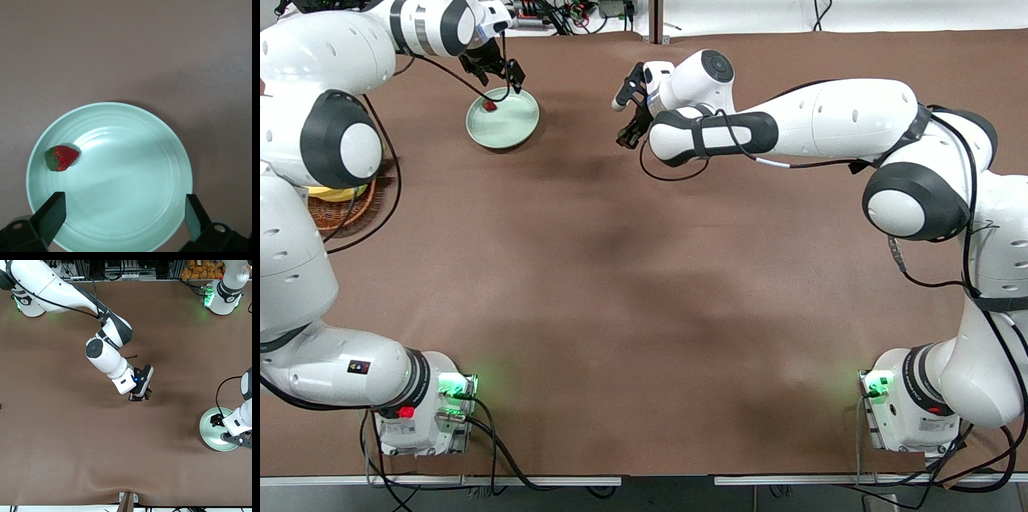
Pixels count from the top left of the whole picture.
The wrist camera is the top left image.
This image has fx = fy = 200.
how far is the mint-green plate at (126,157) in front of gripper along the direction its pointing
Use a full sentence.
The along-axis distance from the fingertips to the mint-green plate at (126,157) works out to 10.0 cm.
